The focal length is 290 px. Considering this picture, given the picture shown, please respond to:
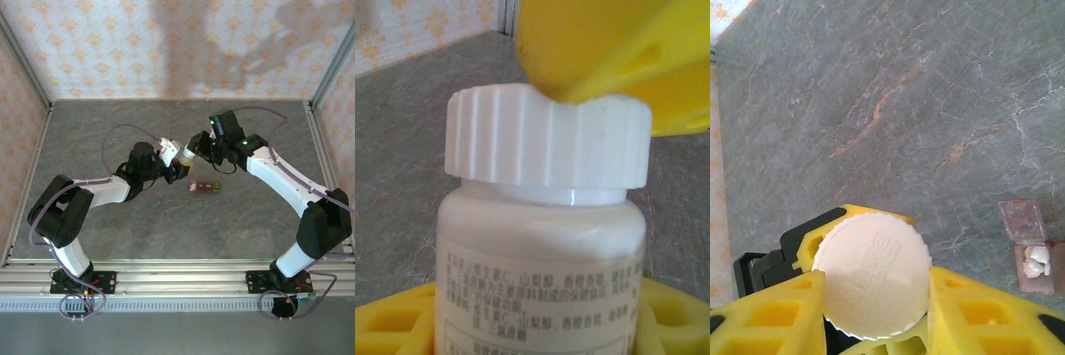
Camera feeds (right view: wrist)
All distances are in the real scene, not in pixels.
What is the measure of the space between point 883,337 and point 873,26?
34.3 cm

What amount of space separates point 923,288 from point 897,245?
0.015 m

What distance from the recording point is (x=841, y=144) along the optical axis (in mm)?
383

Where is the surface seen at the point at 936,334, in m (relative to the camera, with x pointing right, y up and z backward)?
(0.013, -0.042, -0.077)

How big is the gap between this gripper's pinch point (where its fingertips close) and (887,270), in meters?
0.005

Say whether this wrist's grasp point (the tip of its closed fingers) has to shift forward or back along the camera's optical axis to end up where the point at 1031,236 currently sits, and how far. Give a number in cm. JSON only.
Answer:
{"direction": "forward", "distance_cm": 12.6}

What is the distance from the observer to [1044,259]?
0.222 m

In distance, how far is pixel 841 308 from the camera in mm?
90

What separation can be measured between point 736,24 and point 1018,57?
56.8 cm

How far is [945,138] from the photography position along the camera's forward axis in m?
0.289

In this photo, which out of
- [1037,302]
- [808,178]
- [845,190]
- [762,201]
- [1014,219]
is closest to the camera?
[1014,219]

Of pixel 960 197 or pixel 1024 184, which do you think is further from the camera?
pixel 960 197

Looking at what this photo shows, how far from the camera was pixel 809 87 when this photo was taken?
0.423 metres

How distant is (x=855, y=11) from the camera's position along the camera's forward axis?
14.23 inches

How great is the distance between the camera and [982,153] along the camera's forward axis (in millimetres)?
266

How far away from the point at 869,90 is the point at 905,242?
284 millimetres

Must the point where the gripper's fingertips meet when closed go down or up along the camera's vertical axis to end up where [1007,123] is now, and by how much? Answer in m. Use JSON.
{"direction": "up", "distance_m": 0.081}

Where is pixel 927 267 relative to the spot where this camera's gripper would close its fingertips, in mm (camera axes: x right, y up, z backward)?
(15, 5, -1)

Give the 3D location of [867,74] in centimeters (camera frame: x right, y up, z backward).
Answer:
(-2.4, 12.5, -35.1)

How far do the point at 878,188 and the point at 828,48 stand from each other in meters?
0.209

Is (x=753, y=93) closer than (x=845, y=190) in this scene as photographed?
No

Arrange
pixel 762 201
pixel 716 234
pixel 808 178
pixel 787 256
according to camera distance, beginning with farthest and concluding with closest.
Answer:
pixel 716 234
pixel 762 201
pixel 808 178
pixel 787 256

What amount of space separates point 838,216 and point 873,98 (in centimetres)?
22.2

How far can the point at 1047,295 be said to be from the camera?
0.236 metres

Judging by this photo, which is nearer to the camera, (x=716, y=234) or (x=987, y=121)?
(x=987, y=121)

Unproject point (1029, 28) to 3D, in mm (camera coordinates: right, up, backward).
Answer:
(117, 123, -239)

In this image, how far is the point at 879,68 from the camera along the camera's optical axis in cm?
33.9
